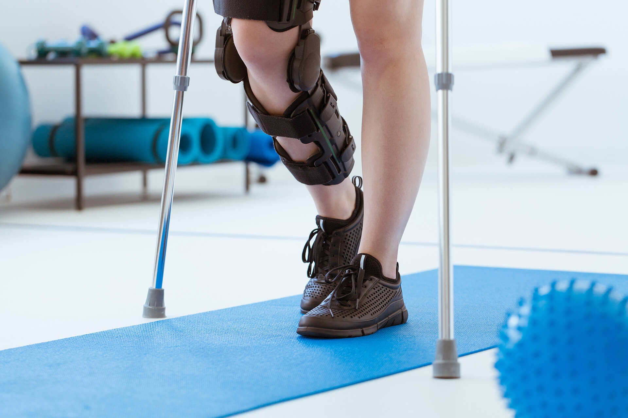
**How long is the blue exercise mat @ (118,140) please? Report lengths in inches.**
20.9 in

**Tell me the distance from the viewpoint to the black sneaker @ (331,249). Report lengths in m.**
1.884 m

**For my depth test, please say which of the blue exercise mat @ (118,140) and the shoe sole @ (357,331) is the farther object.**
the blue exercise mat

